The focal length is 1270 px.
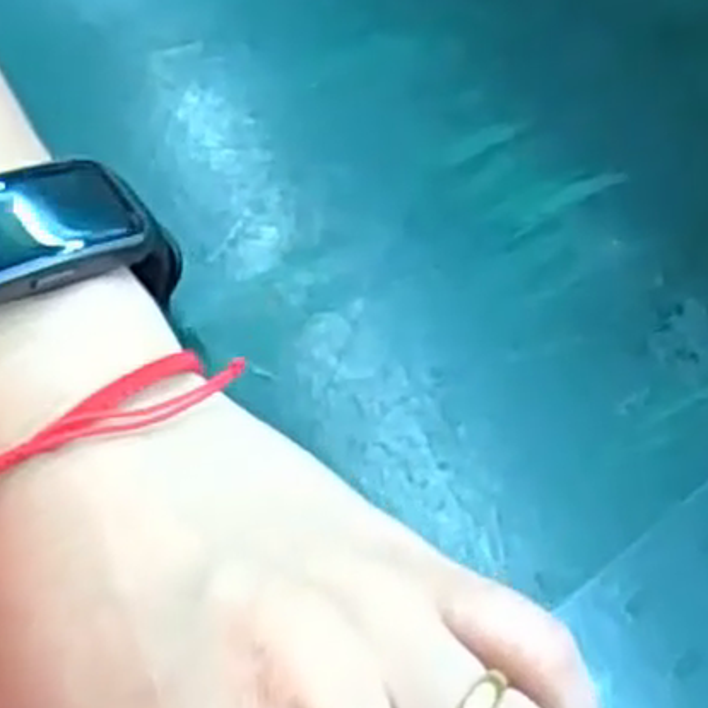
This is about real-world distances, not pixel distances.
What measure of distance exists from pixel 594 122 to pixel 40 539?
0.546 feet

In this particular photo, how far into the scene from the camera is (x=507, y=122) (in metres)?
0.308

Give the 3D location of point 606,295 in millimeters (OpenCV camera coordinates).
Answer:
(58, -13, 287)

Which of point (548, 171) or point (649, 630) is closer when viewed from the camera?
point (649, 630)

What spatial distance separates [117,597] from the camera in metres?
0.213

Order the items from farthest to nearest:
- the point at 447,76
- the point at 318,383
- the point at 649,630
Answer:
the point at 447,76
the point at 318,383
the point at 649,630

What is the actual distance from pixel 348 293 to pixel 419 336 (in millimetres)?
20

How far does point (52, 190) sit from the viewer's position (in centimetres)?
24.8

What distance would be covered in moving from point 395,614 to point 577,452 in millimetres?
72

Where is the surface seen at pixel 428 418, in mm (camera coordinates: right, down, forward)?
(16, 14, 279)

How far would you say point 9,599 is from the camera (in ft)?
0.737

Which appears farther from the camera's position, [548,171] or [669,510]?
[548,171]

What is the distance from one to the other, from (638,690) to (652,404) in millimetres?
61

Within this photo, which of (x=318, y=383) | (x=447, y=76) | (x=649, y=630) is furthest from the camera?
(x=447, y=76)

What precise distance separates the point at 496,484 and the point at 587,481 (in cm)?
1.9

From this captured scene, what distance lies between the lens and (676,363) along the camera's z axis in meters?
0.280

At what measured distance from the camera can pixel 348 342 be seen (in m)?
0.287

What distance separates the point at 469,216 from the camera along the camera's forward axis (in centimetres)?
29.8

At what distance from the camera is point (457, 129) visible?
308 millimetres

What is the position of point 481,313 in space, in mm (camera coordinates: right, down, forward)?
(29, -9, 288)

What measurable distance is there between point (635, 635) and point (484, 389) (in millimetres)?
61

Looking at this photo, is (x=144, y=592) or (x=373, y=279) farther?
(x=373, y=279)

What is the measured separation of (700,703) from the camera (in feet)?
0.827
